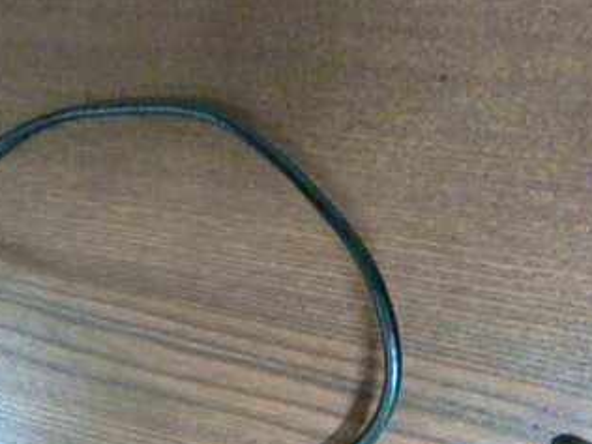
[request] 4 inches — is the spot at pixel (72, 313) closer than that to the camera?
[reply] no
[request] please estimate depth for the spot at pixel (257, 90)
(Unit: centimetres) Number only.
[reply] 24.1
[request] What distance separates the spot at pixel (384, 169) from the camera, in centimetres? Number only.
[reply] 22.9
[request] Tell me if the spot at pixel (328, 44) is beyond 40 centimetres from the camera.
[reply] no
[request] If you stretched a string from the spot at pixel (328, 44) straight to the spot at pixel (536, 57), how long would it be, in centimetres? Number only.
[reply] 7.5
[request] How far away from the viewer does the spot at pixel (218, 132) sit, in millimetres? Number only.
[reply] 243
